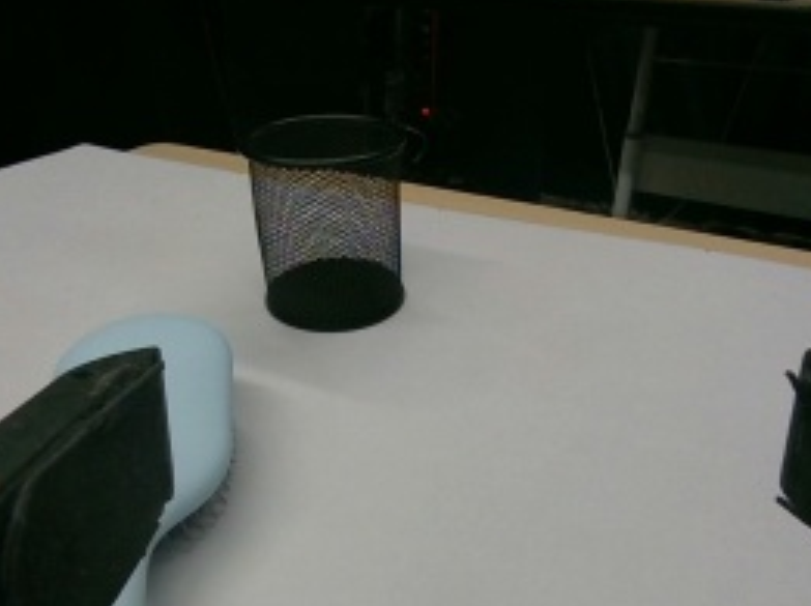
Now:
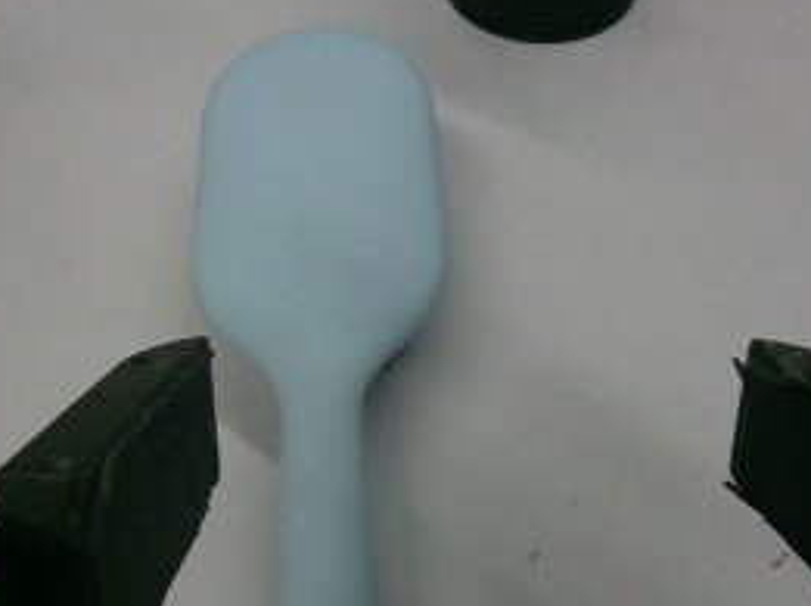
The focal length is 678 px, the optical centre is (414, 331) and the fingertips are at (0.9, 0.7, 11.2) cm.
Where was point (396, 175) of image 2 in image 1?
[193, 393]
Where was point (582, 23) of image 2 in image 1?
[365, 315]
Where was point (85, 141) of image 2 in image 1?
out of view
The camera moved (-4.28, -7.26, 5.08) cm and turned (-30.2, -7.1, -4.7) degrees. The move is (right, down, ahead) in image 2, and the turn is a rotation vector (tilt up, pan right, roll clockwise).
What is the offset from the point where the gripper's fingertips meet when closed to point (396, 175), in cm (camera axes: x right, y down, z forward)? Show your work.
In image 1: (193, 393)
Lens distortion: small
Without the rotation = (193, 393) rotated by (30.2, 7.1, 4.7) degrees = (278, 2)
Disparity in y = 2 − 175 = -173 px
Pixels from centre = 2 − 331 = -329 px
Depth = (focal length × move down − pixels from centre × move ahead) ÷ disparity = (678 × (-7.26) − (-329) × 5.08) ÷ (-173) = (-4922.28 − (-1671.32)) ÷ (-173) = -3250.96 ÷ (-173) = 18.8 cm
Right of the camera = (x − centre x) × depth ÷ focal length = (396 − 414) × 18.8 ÷ 678 = -0.5 cm
Down from the camera = (y − centre y) × depth ÷ focal length = (175 − 331) × 18.8 ÷ 678 = -4.3 cm
From the fingertips = (right, down, depth) − fingertips = (-0.5, -4.3, 18.8) − (0.9, 0.7, 11.2) = (-1.4, -5.0, 7.6) cm
Between the fingers? no
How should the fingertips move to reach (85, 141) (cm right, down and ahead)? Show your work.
In image 1: out of view, so can't triangulate
Depth by eye ≈ 25.3 cm
Right of the camera ≈ -12.4 cm
Down from the camera ≈ -7.2 cm
From the fingertips = (right, down, depth) − fingertips = (-12.4, -7.2, 25.3) − (0.9, 0.7, 11.2) = (-13.3, -7.9, 14.1) cm
Between the fingers? no
